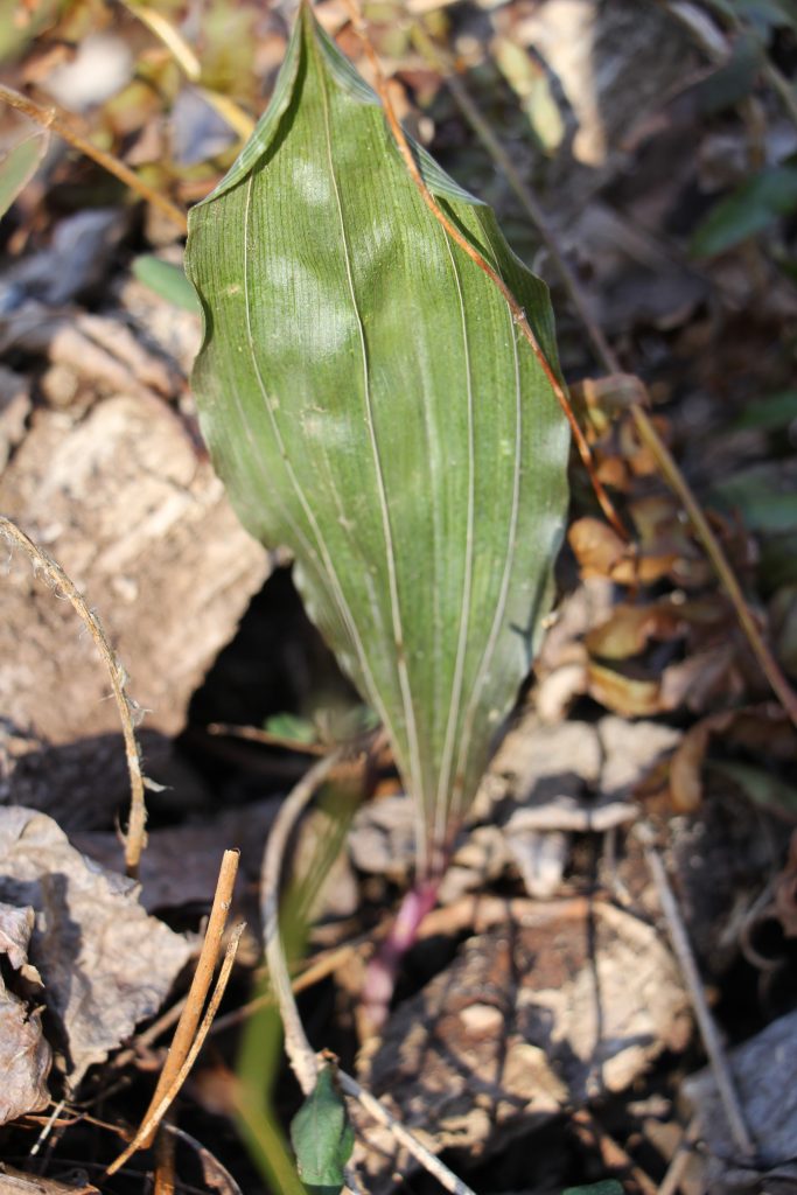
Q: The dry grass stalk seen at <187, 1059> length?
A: Roughly 1.5in
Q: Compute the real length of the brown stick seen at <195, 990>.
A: Roughly 1.8in
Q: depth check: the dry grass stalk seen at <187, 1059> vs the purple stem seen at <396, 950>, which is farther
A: The purple stem
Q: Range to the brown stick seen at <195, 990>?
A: Roughly 7.7in
